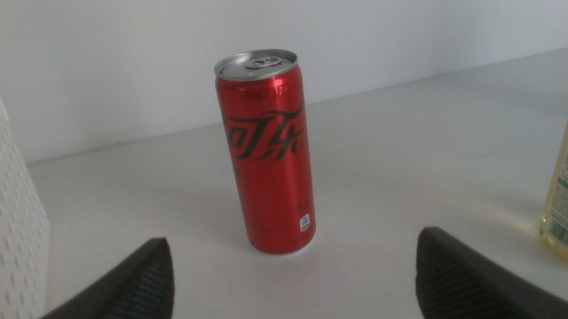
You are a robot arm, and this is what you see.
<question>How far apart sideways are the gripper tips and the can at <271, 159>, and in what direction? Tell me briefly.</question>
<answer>Close to 13 millimetres to the left.</answer>
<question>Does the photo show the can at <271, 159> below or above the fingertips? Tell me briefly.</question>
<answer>In the photo, the can at <271, 159> is above the fingertips.</answer>
